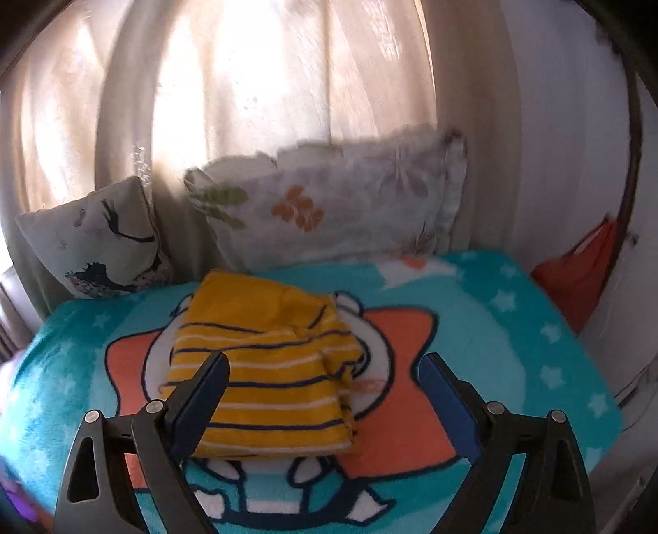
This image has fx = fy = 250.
From the viewpoint of this shot, is the spot at (310, 318) under 10 cm away? Answer: no
From the viewpoint of this shot, is the spot at (143, 308) under 80 cm away? Answer: yes
From the viewpoint of this shot, is the spot at (456, 268) under 100 cm away? Answer: yes
From the viewpoint of this shot, is the spot at (351, 123) under 88 cm away? Answer: yes
From the viewpoint of this shot, is the spot at (270, 165) under 30 cm away? Answer: no
